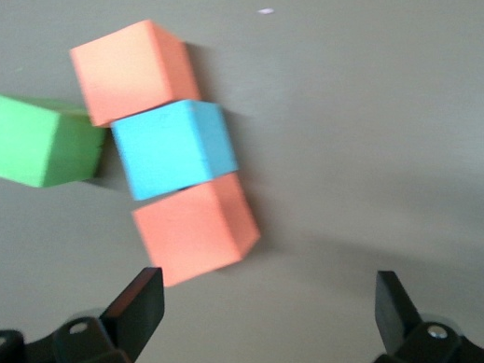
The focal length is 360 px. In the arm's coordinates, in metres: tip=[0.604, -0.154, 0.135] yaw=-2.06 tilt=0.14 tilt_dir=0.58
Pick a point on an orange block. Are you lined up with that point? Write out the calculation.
Orange block: pixel (195, 229)
Going straight down, the gripper lands at: (301, 222)
Error right in the image ≈ -0.069 m
Error up in the image ≈ 0.008 m
Image right, in the arm's axes = (cos(yaw), sin(yaw)) = (cos(-2.06), sin(-2.06)) = (-0.470, -0.883)
Image up, in the arm's axes = (-sin(yaw), cos(yaw)) = (0.883, -0.470)
Move = error right × image right + error up × image up = -0.069 × (-0.470, -0.883) + 0.008 × (0.883, -0.470) = (0.039, 0.057) m
Goal = tip + move = (0.604, -0.154) + (0.039, 0.057) = (0.643, -0.097) m
Length of the move = √(0.039² + 0.057²) = 0.069 m
Lined up (within 0.02 m)? 0.069 ≥ 0.02, so no
